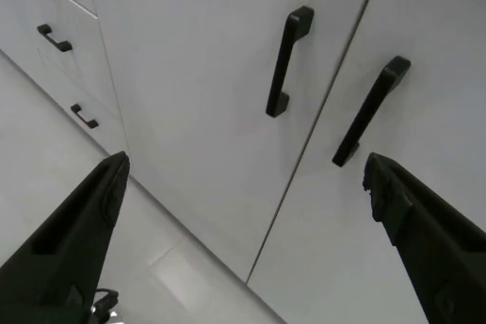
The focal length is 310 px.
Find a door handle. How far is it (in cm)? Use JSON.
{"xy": [395, 70], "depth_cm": 18.8}
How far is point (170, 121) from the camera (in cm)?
49.2
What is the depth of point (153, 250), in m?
0.80
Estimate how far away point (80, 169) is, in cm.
93.5
